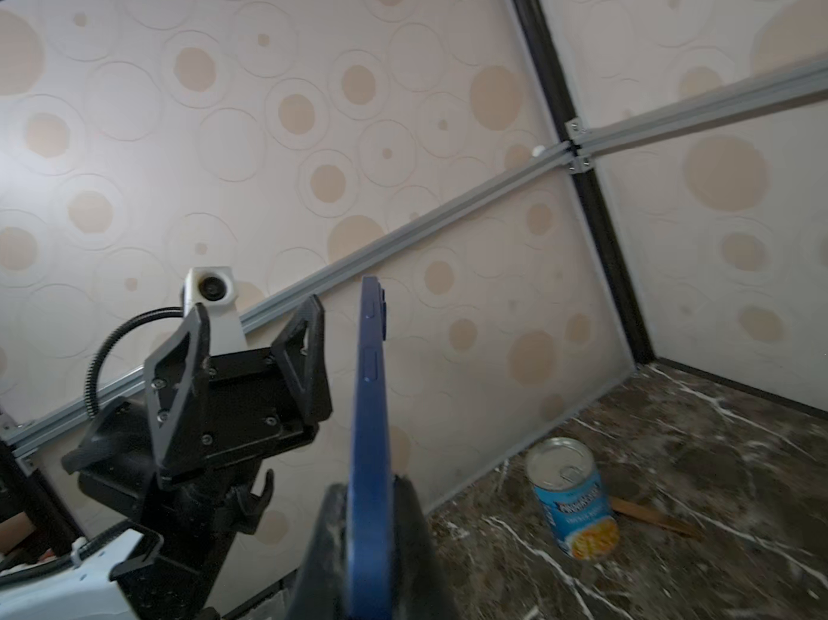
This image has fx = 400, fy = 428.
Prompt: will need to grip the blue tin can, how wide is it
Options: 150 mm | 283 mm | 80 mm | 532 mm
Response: 80 mm

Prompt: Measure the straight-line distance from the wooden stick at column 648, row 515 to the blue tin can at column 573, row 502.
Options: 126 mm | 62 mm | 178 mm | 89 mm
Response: 126 mm

